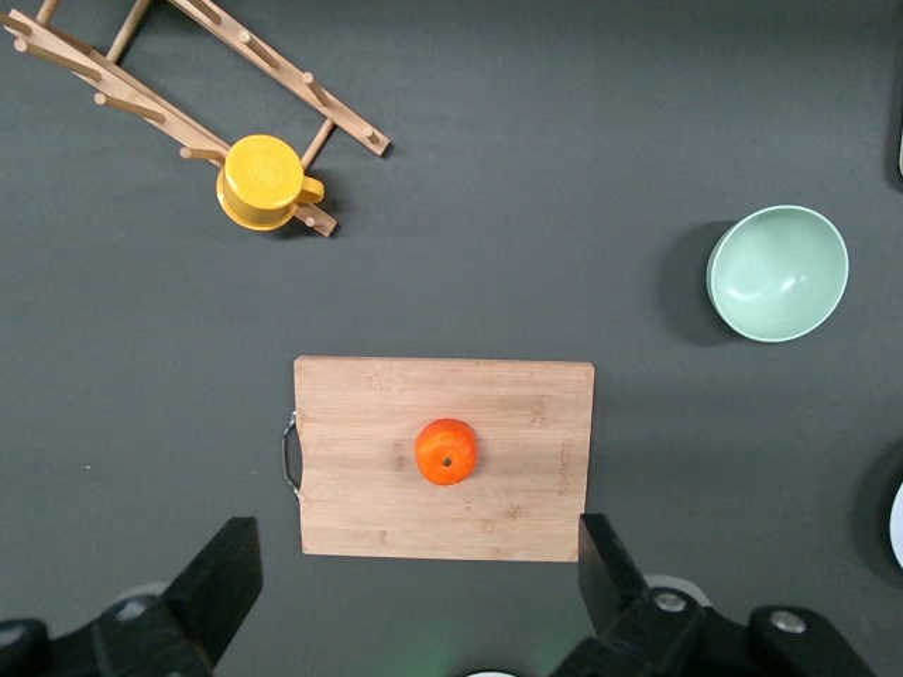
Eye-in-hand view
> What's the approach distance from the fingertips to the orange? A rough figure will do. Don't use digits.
thirty-nine centimetres
